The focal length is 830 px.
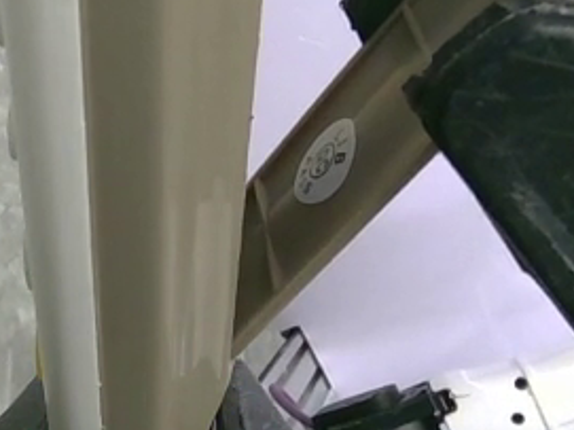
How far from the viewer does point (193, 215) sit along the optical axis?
83 millimetres

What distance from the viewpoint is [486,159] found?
0.256 ft

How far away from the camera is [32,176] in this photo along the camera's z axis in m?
0.077

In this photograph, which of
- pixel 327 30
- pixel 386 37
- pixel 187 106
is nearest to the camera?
pixel 187 106

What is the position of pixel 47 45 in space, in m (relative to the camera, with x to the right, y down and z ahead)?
(-0.020, -0.014, 0.069)

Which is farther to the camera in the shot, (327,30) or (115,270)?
(327,30)

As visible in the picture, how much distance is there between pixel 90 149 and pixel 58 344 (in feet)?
0.077

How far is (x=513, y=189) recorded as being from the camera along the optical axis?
80mm

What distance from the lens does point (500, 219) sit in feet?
0.269

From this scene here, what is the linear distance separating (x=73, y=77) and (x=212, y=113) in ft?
0.048

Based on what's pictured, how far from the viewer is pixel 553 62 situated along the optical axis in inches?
2.92

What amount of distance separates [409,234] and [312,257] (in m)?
0.692

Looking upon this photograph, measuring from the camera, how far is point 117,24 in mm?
69

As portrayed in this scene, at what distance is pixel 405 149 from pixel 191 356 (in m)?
0.033

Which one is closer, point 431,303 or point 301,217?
point 301,217

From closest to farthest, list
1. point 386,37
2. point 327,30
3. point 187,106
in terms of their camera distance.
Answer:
point 187,106, point 386,37, point 327,30

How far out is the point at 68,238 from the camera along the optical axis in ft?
0.259

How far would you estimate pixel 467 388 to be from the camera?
0.478 meters

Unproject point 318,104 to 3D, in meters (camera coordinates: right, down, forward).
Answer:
(0.004, -0.014, 0.110)

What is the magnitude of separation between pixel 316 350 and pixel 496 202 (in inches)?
29.94

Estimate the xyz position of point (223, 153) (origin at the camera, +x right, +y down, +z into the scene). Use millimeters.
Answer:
(-7, -6, 85)

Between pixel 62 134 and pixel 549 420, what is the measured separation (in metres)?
0.449
